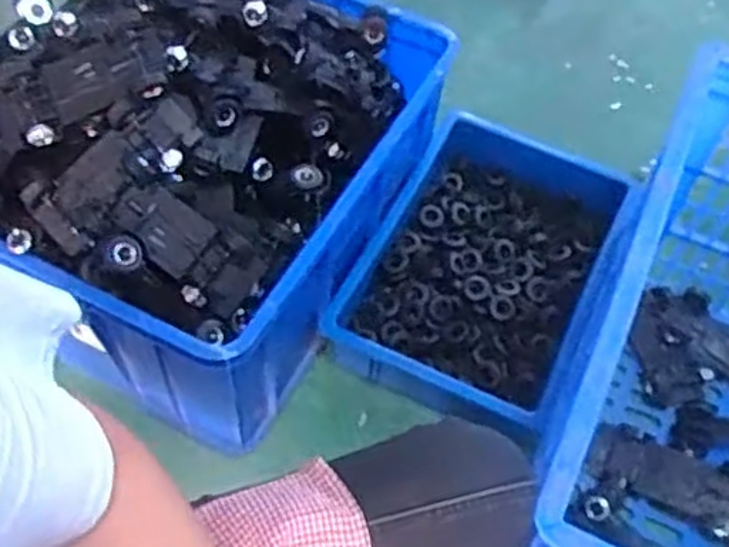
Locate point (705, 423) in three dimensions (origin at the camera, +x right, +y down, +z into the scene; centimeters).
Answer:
(44.7, 19.7, 111.8)

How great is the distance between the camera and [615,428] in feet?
3.602

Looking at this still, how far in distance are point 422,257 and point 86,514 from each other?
2.825 ft

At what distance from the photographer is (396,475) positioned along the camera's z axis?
62.1 centimetres

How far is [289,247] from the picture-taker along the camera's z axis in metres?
0.938

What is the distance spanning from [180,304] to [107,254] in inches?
3.55

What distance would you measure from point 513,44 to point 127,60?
88.4 centimetres

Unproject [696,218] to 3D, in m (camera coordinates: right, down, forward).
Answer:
(0.435, -0.072, 1.112)

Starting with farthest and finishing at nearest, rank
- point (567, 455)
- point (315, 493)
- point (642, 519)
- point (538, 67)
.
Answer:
point (538, 67) > point (642, 519) > point (567, 455) > point (315, 493)

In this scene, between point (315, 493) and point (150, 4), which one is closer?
point (315, 493)

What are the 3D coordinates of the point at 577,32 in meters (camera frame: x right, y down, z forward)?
(0.396, -0.449, 1.569)

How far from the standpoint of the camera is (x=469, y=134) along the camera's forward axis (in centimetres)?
128.9

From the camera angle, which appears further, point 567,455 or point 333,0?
point 333,0

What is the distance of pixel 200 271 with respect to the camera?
87.8 cm

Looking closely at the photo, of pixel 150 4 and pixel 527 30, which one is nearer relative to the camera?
pixel 150 4

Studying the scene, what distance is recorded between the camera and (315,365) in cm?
117.2

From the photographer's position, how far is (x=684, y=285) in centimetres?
119.3

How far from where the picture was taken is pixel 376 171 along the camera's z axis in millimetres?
1026

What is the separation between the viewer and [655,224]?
80.4cm

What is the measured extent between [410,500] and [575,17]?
1.232 m

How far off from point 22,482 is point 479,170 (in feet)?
3.506

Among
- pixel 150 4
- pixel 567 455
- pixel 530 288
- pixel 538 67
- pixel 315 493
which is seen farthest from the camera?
pixel 538 67

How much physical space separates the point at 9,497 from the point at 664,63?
146.5cm
